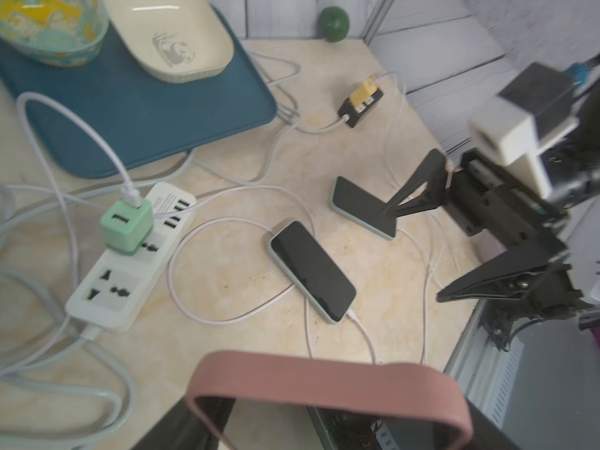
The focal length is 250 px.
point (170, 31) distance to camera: 39.5 cm
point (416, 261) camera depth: 47.1 cm
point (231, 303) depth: 31.2 cm
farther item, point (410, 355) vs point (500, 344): Point (500, 344)
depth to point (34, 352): 23.2 cm
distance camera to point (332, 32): 61.8 cm
